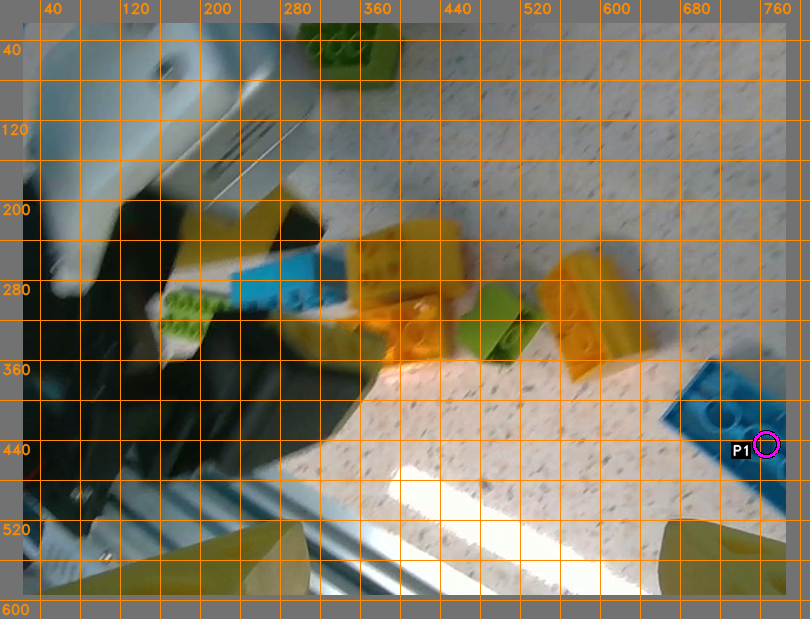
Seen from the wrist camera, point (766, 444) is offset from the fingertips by 10 centimetres to the right.
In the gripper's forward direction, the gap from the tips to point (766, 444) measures 9 centimetres.
